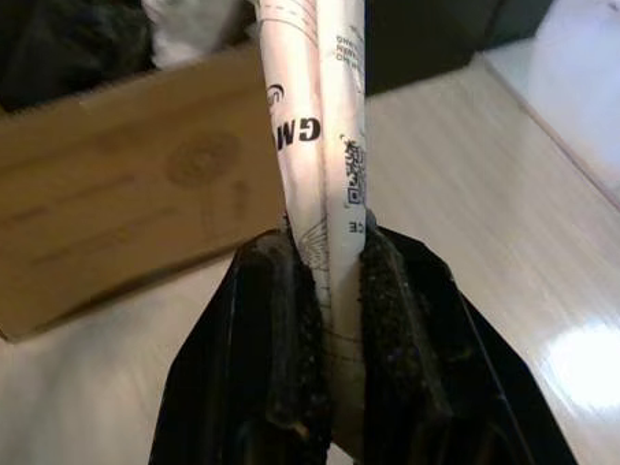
**Question:** From the camera, how far is the white printed paper tube at [310, 81]?
**Answer:** 8.5 cm.

**Question:** Out of the spot at [474, 152] and the spot at [97, 126], which is closer in?
**Answer:** The spot at [97, 126].

**Question:** How much farther away does the spot at [511, 190] sit than the spot at [606, 426]?
**Answer:** 18.3 cm.

**Question:** Say which is nearer to the lens: the spot at [560, 323] or the spot at [240, 168].
**Answer:** The spot at [240, 168].

**Question:** how far away is the spot at [355, 290] from the camera in this shot
**Answer:** 8.1 cm.

**Question:** Please determine how far apart the spot at [240, 168] and the white printed paper tube at [310, 81] are.
**Answer:** 58.7 cm.

